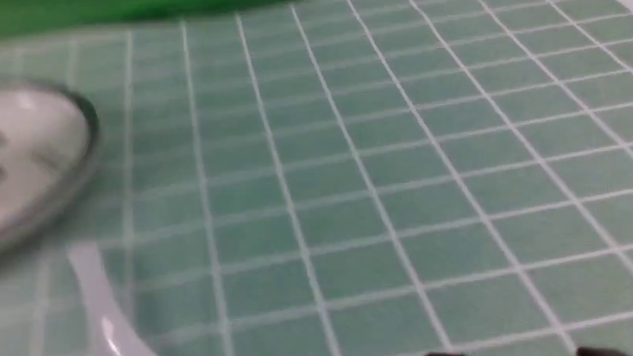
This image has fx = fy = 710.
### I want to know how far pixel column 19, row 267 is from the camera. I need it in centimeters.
38.1 cm from the camera.

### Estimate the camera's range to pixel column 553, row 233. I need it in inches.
Estimated at 14.4 in.

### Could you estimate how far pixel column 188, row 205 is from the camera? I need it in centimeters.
Roughly 41.2 cm.

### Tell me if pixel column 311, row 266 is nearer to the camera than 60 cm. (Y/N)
Y

